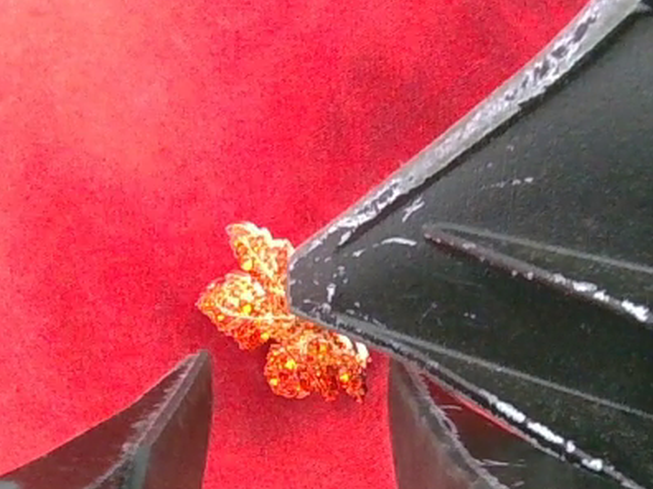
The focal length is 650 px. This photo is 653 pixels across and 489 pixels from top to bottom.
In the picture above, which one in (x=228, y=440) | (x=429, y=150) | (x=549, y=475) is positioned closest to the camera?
(x=549, y=475)

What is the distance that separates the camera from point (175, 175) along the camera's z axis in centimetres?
16.0

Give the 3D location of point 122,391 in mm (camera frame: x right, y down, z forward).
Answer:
(-51, 37, 156)

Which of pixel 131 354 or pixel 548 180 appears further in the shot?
pixel 131 354

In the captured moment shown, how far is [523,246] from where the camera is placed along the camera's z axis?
0.092m

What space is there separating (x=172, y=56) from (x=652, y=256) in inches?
4.78

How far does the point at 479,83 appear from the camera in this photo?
0.531 feet

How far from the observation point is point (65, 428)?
0.156 meters

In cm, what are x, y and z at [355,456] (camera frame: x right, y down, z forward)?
(0.7, 5.3, 15.6)

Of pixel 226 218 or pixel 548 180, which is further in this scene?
pixel 226 218

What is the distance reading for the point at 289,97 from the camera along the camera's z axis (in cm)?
16.1

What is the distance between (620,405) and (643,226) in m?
0.025

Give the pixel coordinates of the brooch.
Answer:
[276,315]

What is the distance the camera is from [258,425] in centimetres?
15.6

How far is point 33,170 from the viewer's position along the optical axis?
0.522ft

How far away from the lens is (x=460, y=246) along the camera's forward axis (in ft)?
0.326

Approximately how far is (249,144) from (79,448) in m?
0.091

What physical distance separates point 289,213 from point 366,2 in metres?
0.055
